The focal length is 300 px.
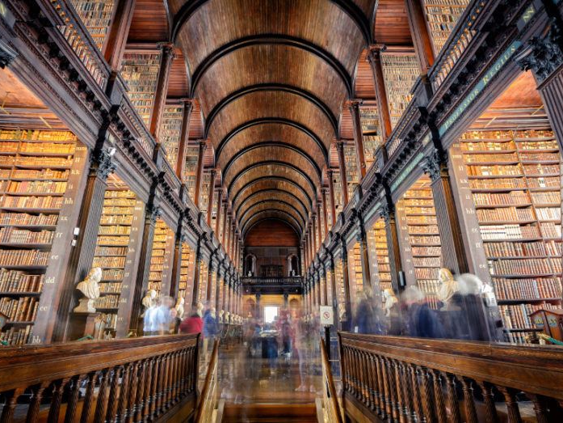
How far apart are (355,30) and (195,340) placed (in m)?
9.10

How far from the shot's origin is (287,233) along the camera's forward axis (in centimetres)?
2710

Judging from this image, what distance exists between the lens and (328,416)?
363 centimetres

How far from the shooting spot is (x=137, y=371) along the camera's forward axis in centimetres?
243

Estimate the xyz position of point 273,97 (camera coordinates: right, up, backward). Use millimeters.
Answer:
(-368, 5127, -13660)

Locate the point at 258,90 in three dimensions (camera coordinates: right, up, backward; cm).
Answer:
(-99, 507, -1277)

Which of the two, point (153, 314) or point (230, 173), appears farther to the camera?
point (230, 173)

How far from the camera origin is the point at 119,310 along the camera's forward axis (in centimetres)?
585

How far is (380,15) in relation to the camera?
778 cm

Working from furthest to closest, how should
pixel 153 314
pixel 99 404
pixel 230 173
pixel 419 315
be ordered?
1. pixel 230 173
2. pixel 153 314
3. pixel 419 315
4. pixel 99 404

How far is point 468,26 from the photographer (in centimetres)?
399

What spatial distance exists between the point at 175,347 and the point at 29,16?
3972mm

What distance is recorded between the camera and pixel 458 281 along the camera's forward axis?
14.0 feet

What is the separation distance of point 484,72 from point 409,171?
2311 millimetres

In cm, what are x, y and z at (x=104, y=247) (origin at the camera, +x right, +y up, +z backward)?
(-399, -82, -680)

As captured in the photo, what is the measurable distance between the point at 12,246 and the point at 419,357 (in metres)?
5.98

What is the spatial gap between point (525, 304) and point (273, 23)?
10117 mm

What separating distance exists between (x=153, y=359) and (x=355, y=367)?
7.41ft

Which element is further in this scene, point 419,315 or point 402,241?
point 402,241

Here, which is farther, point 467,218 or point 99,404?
point 467,218

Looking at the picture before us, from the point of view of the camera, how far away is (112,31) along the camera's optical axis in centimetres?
537

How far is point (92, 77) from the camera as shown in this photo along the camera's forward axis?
440 cm

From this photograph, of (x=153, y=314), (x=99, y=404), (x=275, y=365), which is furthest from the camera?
(x=275, y=365)
